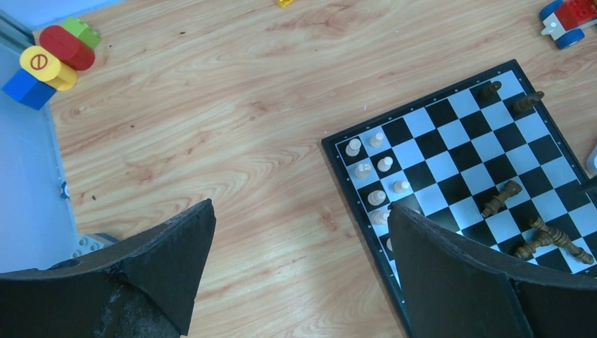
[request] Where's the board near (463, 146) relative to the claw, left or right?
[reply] right
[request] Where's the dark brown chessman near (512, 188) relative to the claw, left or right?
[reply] right
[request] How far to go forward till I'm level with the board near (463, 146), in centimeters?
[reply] 19cm
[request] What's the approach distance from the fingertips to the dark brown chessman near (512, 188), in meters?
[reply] 0.13m
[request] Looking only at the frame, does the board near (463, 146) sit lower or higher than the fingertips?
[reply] higher
